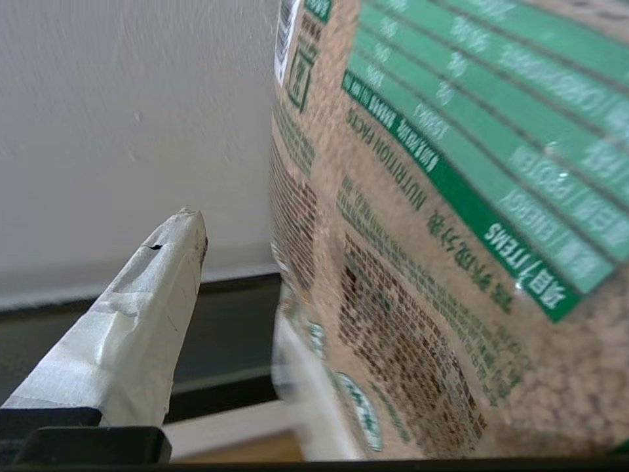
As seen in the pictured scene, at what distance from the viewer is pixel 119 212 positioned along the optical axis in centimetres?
35.9

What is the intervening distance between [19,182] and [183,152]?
0.117 m

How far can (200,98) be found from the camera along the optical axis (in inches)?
12.50

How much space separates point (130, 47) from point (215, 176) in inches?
4.67

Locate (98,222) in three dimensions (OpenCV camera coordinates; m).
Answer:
(-0.179, -0.011, 0.359)

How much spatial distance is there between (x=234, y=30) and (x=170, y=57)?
47 millimetres

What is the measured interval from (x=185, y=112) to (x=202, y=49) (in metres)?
0.048

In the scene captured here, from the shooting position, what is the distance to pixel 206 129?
0.335 m

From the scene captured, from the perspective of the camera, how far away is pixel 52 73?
0.274 m

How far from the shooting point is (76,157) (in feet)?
1.038

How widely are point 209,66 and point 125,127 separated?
7.6 centimetres

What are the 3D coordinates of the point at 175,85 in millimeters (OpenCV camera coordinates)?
(-97, -106, 305)

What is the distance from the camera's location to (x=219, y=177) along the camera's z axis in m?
0.369

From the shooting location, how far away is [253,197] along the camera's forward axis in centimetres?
39.5

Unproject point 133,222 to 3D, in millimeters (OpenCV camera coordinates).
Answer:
(-154, -11, 370)

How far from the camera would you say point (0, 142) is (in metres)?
0.291

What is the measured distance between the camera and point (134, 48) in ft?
0.921

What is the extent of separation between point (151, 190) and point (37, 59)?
120 mm
